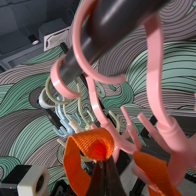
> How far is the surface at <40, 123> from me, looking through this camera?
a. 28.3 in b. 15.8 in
a
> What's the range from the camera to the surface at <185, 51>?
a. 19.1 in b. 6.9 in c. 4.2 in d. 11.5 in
d
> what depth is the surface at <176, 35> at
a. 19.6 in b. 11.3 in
b
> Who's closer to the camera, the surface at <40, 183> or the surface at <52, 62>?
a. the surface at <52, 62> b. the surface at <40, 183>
b
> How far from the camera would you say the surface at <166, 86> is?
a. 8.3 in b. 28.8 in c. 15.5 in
c
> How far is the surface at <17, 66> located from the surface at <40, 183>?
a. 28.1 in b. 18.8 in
a
